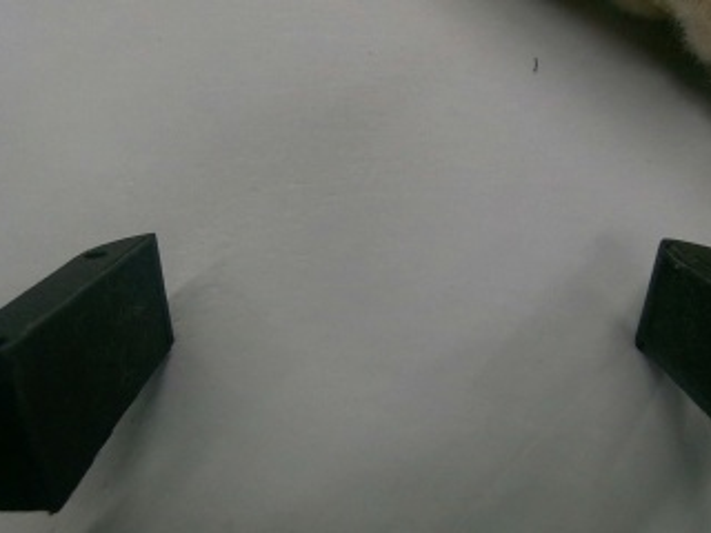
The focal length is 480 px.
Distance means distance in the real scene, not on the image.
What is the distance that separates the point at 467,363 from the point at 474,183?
4.2 cm

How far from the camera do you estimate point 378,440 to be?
8.9 centimetres

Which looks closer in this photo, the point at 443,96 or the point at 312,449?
the point at 312,449

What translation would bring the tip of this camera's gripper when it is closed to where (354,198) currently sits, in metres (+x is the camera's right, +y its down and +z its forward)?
(-0.009, -0.011, 0.003)

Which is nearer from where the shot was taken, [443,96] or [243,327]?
[243,327]

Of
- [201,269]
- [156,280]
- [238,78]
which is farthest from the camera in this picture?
[238,78]

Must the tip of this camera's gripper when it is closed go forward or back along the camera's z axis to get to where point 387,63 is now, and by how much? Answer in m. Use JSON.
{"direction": "forward", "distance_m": 0.019}

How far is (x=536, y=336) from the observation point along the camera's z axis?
0.097 metres

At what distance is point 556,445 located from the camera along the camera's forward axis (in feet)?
0.290

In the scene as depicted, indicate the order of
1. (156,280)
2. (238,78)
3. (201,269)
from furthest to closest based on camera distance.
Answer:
(238,78), (201,269), (156,280)

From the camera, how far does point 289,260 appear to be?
0.342 feet

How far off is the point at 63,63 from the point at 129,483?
0.349 feet

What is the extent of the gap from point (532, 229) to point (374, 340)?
4.4 cm

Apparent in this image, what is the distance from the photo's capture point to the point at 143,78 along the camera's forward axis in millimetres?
125

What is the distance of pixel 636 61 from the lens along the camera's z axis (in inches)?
5.00

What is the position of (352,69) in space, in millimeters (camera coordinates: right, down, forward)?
(-1, -51, 126)

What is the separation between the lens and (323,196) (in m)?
0.111

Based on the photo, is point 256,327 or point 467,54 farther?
point 467,54

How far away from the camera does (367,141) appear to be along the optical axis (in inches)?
4.60

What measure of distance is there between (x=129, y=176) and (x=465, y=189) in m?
0.078

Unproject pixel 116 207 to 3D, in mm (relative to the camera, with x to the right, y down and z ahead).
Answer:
(-54, -13, 110)

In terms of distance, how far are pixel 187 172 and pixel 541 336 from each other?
8.7 cm

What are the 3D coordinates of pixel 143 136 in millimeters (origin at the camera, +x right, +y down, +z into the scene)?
(-51, -31, 118)

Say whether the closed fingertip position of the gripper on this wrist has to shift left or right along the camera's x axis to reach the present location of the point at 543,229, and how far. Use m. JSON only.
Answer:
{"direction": "right", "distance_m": 0.033}

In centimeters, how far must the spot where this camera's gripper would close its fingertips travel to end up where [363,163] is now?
2.2

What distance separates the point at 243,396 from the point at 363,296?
0.101 ft

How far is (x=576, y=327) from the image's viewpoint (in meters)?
0.097
